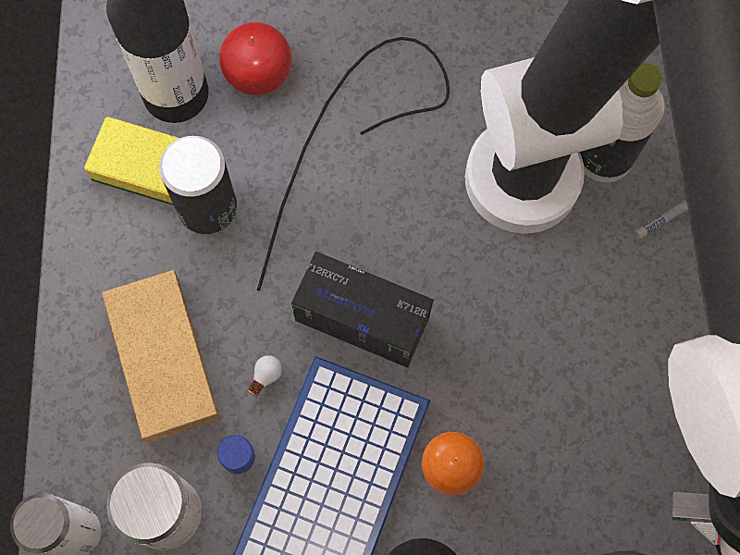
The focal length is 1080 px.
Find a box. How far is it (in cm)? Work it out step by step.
Position in the image: (362, 309)
Opposite edges: (301, 283), (422, 334)
Size in the image = √((422 − 301)² + (334 − 283)²) = 131 px
Physical size ≈ 13.3 cm
Depth = focal length × physical size / size in the image = 1080 × 13.3 / 131 = 109.6 cm
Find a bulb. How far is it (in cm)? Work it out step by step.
Position in the image: (265, 374)
Opposite edges: (247, 390), (278, 359)
Size in the image = √((278 − 247)² + (390 − 359)²) = 44 px
Physical size ≈ 4.5 cm
Depth = focal length × physical size / size in the image = 1080 × 4.5 / 44 = 110.5 cm
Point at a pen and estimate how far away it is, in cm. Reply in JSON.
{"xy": [661, 219], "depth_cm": 118.8}
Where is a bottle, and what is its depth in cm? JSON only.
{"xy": [635, 128], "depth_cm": 108.3}
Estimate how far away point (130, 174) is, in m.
1.172
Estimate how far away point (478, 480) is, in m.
1.077
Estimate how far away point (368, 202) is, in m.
1.202
